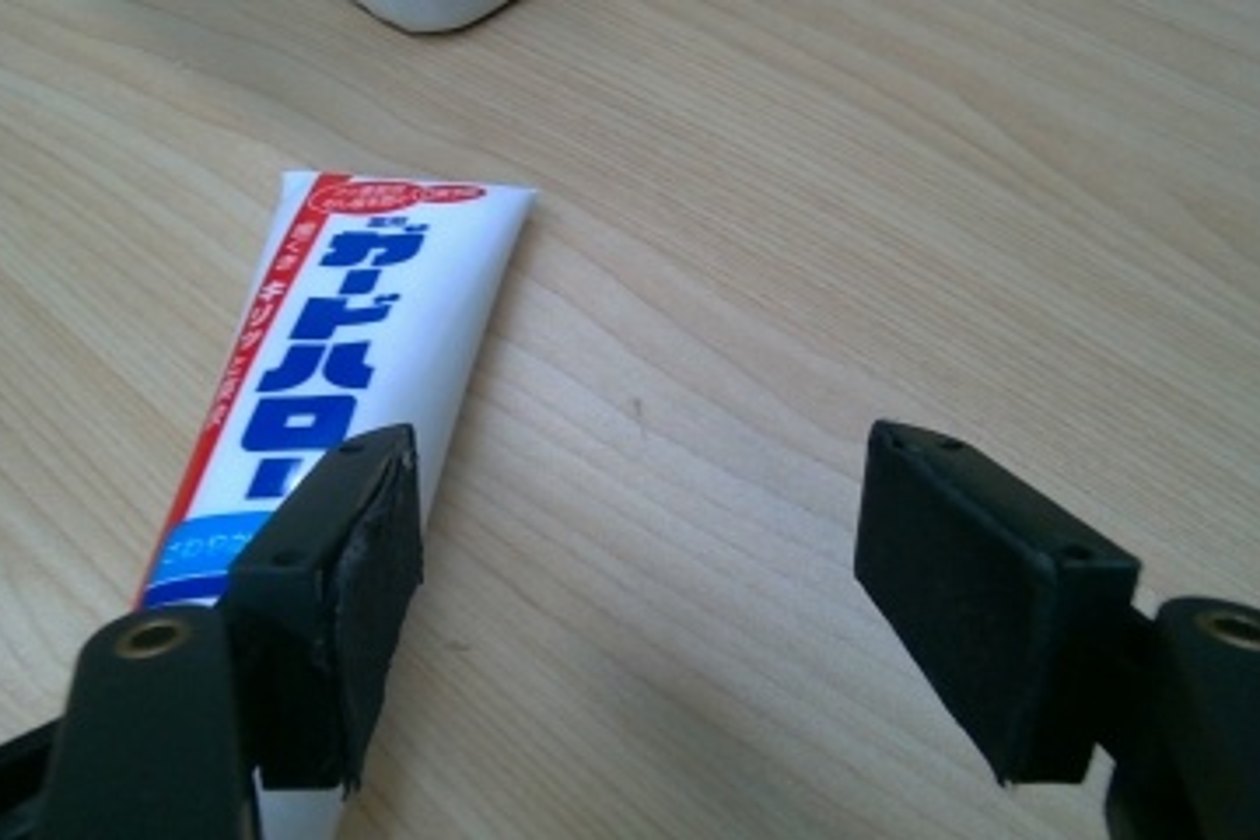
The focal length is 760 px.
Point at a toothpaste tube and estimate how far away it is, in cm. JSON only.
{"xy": [390, 246], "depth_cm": 15.9}
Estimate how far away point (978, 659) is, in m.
0.075
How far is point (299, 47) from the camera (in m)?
0.217
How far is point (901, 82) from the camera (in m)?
0.211
